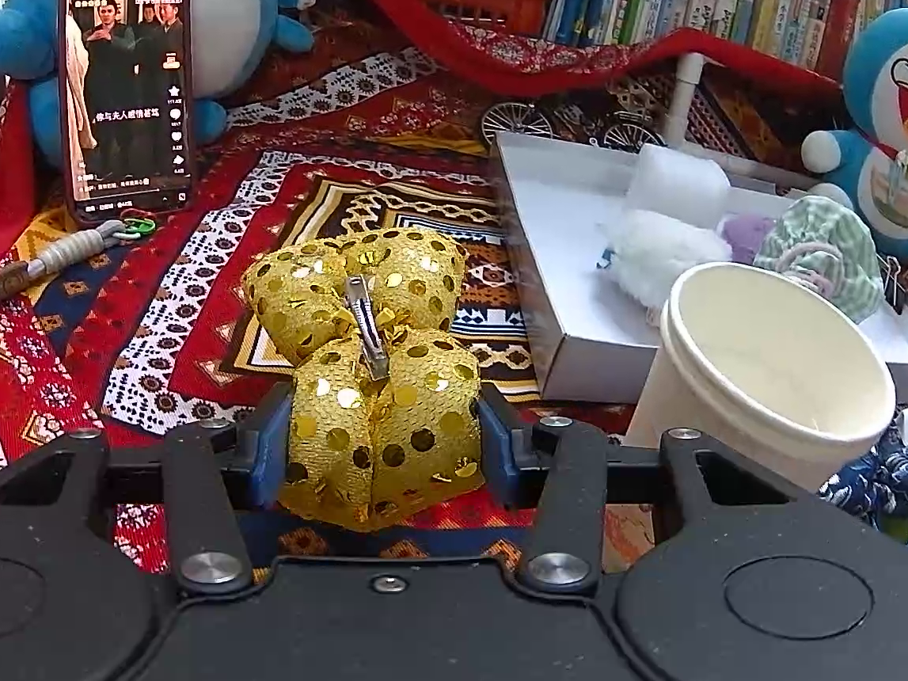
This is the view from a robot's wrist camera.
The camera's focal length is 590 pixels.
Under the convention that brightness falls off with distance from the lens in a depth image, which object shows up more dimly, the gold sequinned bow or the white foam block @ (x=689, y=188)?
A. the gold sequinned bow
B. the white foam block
B. the white foam block
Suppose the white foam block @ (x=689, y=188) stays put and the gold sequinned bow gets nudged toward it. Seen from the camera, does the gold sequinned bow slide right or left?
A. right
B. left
A. right
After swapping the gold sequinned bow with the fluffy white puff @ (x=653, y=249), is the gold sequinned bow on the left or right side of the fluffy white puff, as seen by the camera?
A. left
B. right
B. right
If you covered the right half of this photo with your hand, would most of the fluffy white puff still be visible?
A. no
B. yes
A. no
